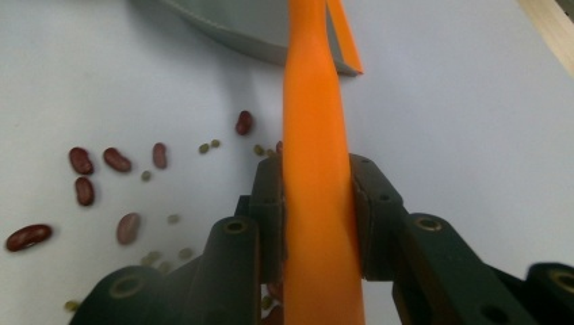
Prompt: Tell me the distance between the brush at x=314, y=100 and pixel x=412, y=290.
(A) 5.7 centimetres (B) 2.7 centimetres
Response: (A) 5.7 centimetres

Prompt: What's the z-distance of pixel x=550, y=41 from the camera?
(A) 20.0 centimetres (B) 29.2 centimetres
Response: (B) 29.2 centimetres

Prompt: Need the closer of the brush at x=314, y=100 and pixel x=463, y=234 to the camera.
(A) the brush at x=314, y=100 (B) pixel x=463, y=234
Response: (A) the brush at x=314, y=100

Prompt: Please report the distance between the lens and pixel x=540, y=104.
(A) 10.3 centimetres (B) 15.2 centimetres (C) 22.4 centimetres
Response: (C) 22.4 centimetres

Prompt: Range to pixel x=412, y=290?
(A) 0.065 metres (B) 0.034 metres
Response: (A) 0.065 metres

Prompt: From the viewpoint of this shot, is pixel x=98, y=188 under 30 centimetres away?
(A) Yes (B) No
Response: (A) Yes

